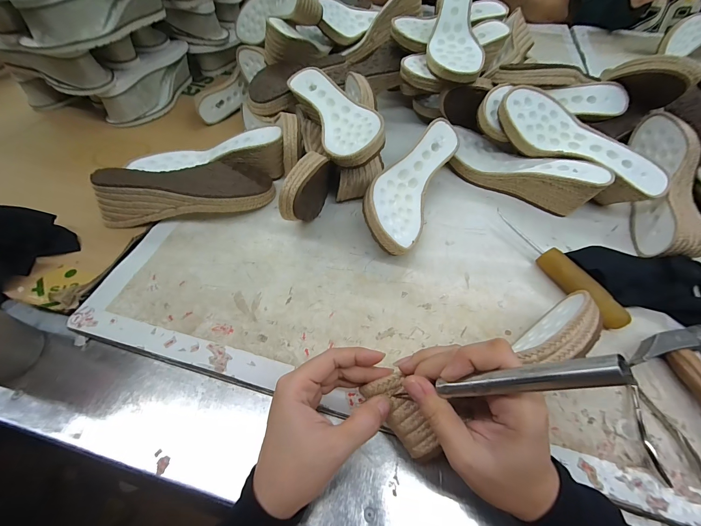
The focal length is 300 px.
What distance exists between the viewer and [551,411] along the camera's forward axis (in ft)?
0.921

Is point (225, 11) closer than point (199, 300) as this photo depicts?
No

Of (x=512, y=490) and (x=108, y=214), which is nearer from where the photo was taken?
(x=512, y=490)

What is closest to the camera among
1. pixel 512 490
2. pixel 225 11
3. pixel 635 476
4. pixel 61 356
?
pixel 512 490

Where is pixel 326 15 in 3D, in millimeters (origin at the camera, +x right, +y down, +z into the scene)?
(-45, -470, 572)

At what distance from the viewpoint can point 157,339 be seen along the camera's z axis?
1.017ft

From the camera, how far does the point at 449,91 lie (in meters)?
0.476

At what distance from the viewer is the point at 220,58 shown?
73.1 cm

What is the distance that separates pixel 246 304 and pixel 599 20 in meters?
1.216

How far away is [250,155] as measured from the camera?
1.387ft

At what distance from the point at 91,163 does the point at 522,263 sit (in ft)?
2.261

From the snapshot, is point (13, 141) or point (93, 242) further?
point (13, 141)

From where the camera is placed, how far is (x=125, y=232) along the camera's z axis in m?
0.404

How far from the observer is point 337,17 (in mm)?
592

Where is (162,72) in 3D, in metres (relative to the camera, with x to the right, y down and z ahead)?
(-0.396, -0.400, 0.635)

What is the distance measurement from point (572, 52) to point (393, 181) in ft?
2.558

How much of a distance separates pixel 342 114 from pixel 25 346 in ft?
1.491

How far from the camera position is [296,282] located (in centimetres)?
35.3

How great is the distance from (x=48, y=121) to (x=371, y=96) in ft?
2.064

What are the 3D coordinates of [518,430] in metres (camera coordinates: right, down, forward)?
(0.094, 0.094, 0.170)

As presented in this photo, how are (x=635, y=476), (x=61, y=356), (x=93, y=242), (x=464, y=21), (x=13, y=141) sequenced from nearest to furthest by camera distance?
(x=635, y=476), (x=61, y=356), (x=93, y=242), (x=464, y=21), (x=13, y=141)

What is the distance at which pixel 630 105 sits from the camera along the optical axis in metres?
0.448

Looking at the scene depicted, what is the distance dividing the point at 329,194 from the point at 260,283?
0.563 ft
